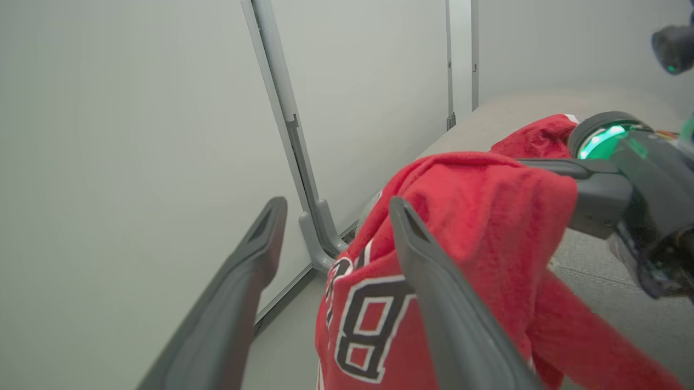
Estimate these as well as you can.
Q1. Work out whether the point at (280, 90) or the point at (266, 326) is the more distant one.
A1. Probably the point at (266, 326).

Q2. Depth to the point at (533, 131), please.
A2. It's about 386 millimeters away.

Q3. What's the z-distance of the point at (118, 78) from the camera?
A3. About 394 millimeters from the camera.

